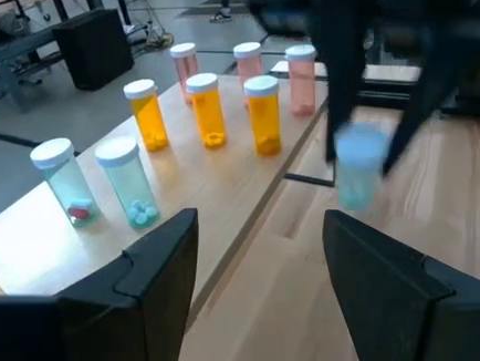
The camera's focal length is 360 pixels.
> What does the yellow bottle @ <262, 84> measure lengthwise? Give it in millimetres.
65 millimetres
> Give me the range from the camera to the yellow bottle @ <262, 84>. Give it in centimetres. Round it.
27 centimetres
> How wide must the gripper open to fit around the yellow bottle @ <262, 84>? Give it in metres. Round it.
0.02 metres
